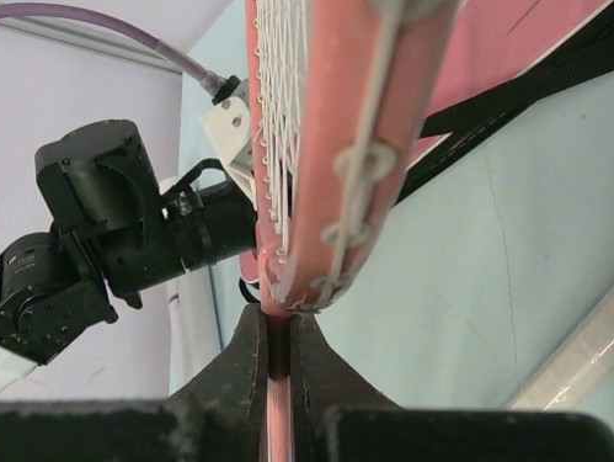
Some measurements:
Which one is more in the foreground, the point at column 281, row 314 or the point at column 92, row 170?
=> Looks like the point at column 281, row 314.
Which one is more in the foreground, the point at column 598, row 60 or the point at column 6, row 223?
=> Looks like the point at column 598, row 60.
Which one is more in the foreground, the point at column 585, row 9 or the point at column 310, row 309?
=> Looks like the point at column 310, row 309.
How much distance separates the camera from the point at column 151, row 155 in centimeters?
=> About 93.8 centimeters.
Report the point-to-point distance between the point at column 598, row 60 and the point at column 310, row 309. (Unit: centimeters)
=> 27.3 centimeters
